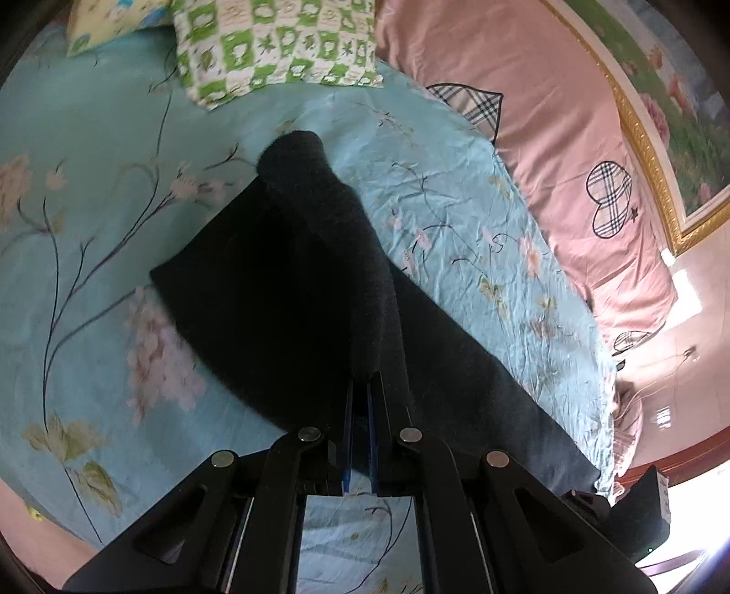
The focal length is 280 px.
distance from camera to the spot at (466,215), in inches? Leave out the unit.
15
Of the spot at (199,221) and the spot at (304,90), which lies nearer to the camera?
spot at (199,221)
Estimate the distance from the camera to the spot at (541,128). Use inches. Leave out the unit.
15
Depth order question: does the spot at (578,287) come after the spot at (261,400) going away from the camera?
Yes
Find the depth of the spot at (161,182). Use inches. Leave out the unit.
6
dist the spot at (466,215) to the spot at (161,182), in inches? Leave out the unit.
15
